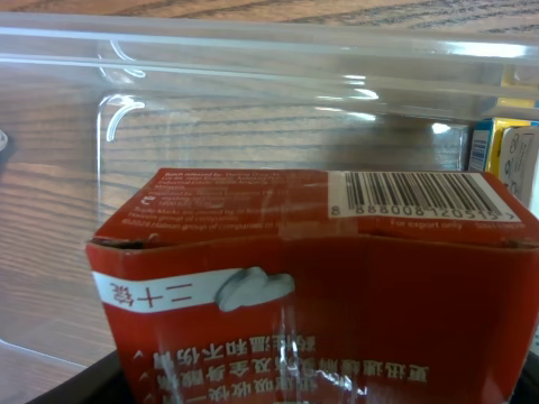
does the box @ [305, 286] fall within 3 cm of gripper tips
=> No.
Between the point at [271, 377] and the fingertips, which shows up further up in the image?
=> The fingertips.
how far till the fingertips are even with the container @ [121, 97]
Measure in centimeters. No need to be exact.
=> 14 cm.
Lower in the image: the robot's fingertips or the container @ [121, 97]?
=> The robot's fingertips.
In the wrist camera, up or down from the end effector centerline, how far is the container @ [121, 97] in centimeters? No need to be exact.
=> Up: 4 cm.
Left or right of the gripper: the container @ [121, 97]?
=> Left.
